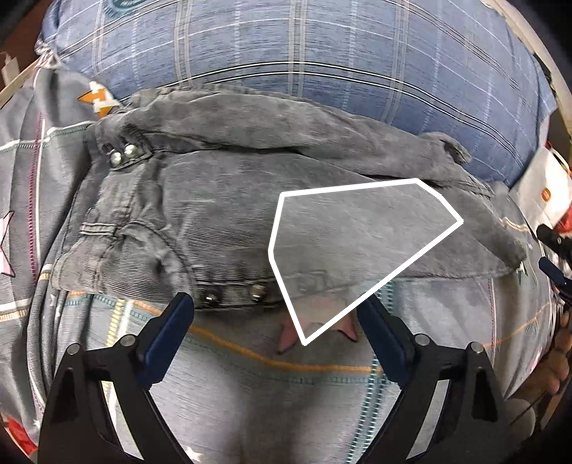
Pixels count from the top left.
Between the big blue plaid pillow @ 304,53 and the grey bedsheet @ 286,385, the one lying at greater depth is the big blue plaid pillow.
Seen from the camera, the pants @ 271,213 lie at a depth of 7.0 inches.
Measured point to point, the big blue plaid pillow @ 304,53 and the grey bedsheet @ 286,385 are 14.1 inches apart.
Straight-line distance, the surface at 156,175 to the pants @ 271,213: 5.4 inches.
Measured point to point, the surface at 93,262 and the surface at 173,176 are 4.6 inches apart.
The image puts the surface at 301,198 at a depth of 7.5 inches.
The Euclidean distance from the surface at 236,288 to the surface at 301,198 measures 3.8 inches.
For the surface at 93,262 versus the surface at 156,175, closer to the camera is the surface at 93,262.
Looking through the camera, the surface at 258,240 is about 6.4 inches away.
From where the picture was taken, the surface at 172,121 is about 7.4 inches away.
